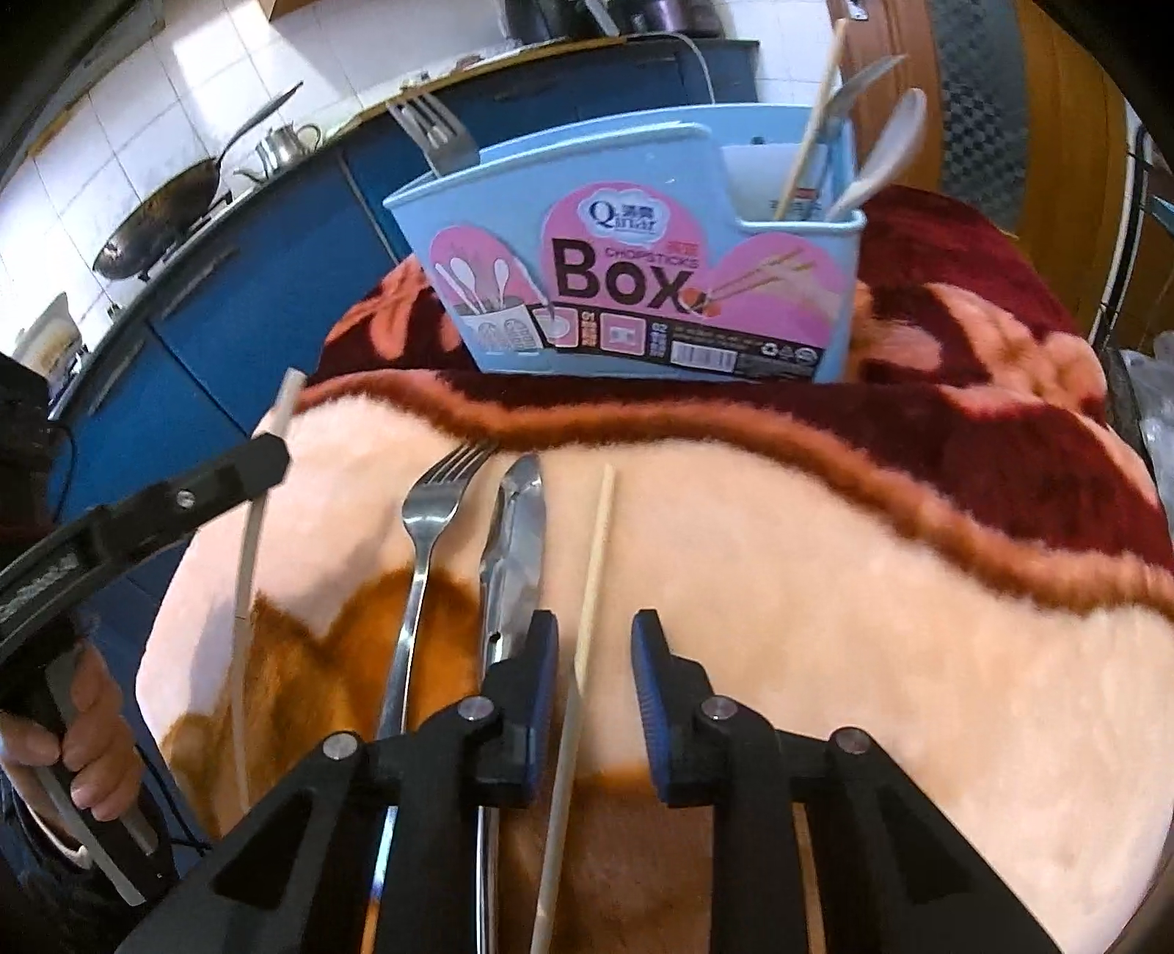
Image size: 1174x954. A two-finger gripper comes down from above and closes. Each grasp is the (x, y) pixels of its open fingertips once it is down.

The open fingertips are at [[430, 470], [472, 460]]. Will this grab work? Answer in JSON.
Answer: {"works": false, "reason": "slips"}

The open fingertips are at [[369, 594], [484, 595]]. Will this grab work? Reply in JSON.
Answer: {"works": false, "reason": "blocked"}

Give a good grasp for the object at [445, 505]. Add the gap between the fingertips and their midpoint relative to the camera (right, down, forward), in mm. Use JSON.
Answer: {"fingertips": [[395, 582], [458, 579]], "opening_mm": 29, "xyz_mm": [-58, 25, 153]}

